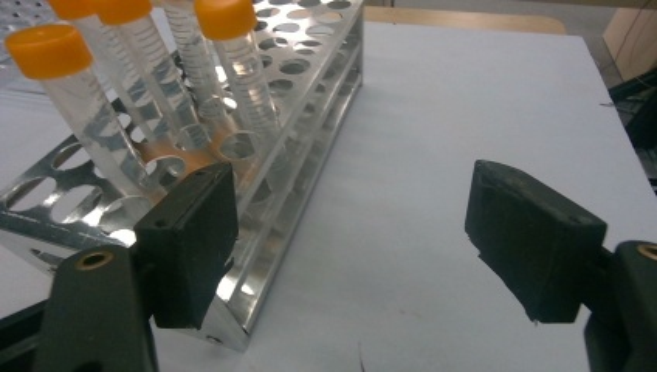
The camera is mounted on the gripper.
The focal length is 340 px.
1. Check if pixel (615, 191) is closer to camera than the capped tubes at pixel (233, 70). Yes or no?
no
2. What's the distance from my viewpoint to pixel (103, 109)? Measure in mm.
I'd estimate 126 mm.
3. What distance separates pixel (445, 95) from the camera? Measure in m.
Pixel (445, 95) sits about 0.295 m away.
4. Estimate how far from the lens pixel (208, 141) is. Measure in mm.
The camera is 152 mm from pixel (208, 141).
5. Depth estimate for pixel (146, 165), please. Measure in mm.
144 mm.
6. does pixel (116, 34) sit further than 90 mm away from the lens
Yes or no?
yes
